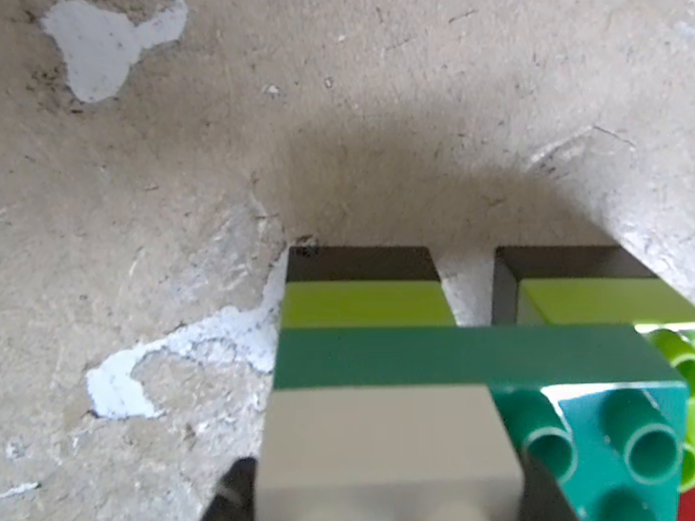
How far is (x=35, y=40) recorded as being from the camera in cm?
13.9

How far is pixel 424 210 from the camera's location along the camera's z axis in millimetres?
155

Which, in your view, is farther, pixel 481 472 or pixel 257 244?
pixel 257 244

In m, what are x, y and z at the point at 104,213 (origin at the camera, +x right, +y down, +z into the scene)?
(-0.053, -0.011, 0.152)

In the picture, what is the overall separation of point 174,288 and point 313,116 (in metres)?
0.048

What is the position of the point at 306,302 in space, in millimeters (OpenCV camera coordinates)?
(-7, 6, 129)

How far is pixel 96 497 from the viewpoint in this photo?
175 mm

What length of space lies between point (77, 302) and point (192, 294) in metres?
0.025

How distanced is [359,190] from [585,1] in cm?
6.5

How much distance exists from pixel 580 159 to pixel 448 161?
3.1 cm

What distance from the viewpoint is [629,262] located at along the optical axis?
150 millimetres

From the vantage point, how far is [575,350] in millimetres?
112

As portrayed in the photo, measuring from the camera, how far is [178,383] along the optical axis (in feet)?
0.545

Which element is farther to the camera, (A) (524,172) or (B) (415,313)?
(A) (524,172)

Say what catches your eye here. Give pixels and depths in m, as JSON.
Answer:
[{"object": "dark green body brick", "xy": [603, 440], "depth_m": 0.108}]

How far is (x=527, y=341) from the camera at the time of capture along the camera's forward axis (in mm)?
114

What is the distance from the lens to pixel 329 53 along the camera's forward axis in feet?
0.467

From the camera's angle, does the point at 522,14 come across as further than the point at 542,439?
Yes
